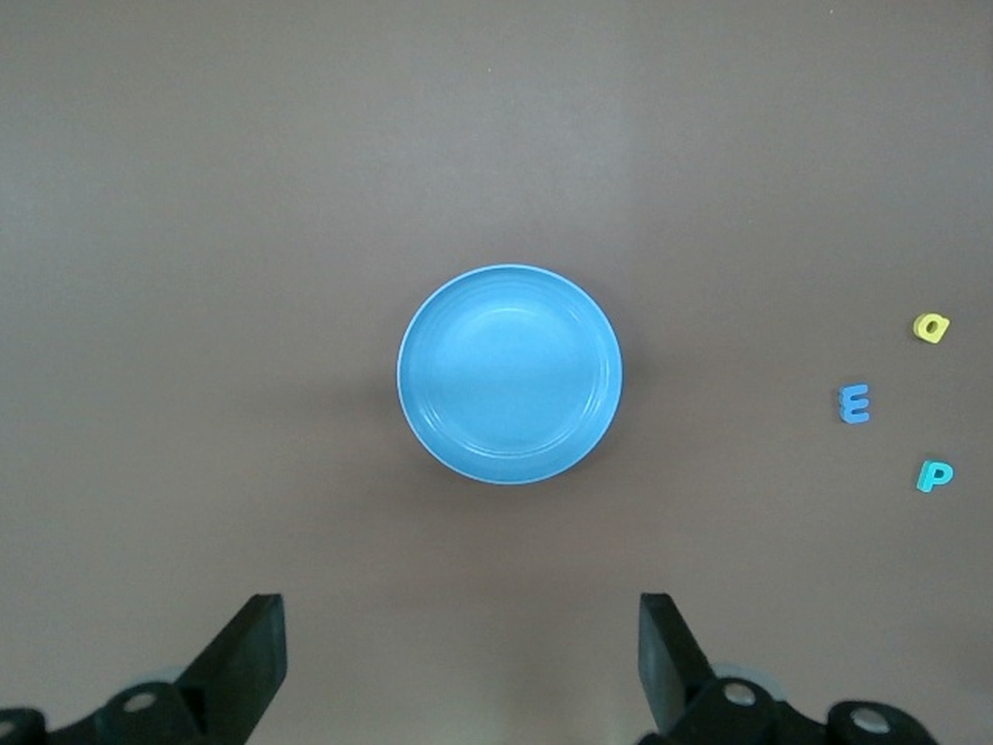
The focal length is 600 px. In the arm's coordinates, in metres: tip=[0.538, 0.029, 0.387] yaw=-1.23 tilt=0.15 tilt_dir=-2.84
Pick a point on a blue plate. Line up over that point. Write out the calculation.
Blue plate: pixel (508, 365)
Where the gripper would land: (492, 345)
Offset right in the image ≈ 0.014 m
Offset up in the image ≈ -0.019 m
Image right, in the arm's axes = (cos(yaw), sin(yaw)) = (cos(-1.23), sin(-1.23)) = (0.334, -0.942)
Image up, in the arm's axes = (-sin(yaw), cos(yaw)) = (0.942, 0.334)
Move = offset right × image right + offset up × image up = 0.014 × (0.334, -0.942) + (-0.019) × (0.942, 0.334) = (-0.013, -0.020) m
Goal = tip + move = (0.538, 0.029) + (-0.013, -0.020) = (0.525, 0.009) m
Length of the move = √((-0.013)² + (-0.020)²) = 0.024 m
Lined up before the move (within 0.02 m)? 0.024 ≥ 0.02, so no
